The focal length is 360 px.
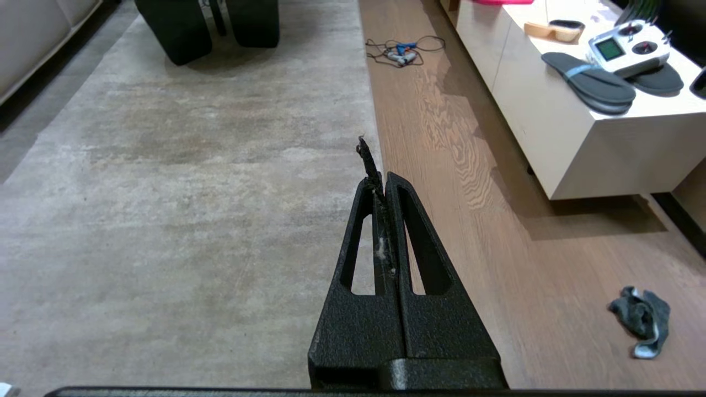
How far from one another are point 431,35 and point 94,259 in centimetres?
187.1

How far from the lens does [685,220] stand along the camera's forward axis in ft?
3.522

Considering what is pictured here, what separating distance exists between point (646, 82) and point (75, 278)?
166.2cm

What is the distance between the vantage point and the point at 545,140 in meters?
1.047

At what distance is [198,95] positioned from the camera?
1.660 m

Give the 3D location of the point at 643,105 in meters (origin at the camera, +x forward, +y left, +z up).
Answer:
(0.871, -0.718, 0.233)

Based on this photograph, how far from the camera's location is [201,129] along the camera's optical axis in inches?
58.87

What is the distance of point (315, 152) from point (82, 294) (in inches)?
33.94

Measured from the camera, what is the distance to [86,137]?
58.48 inches

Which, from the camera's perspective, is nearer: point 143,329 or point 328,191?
point 143,329

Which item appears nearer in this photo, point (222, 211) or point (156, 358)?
point (156, 358)

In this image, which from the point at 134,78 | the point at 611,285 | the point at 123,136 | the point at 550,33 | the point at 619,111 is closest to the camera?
the point at 619,111

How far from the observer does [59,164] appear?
1385mm

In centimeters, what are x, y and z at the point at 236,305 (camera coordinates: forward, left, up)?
(99.2, 32.0, -29.2)

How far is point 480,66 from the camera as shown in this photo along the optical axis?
1488mm

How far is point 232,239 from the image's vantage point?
1.134 meters

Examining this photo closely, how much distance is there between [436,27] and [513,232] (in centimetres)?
142.3

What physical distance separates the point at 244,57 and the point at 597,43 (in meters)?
1.558

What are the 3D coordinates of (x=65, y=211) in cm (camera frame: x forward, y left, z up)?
(122.7, 98.8, -4.1)

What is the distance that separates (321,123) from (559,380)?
117.0 centimetres

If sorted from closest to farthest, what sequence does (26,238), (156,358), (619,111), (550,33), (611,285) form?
(619,111) < (156,358) < (611,285) < (550,33) < (26,238)

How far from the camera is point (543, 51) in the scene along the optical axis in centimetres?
104.3
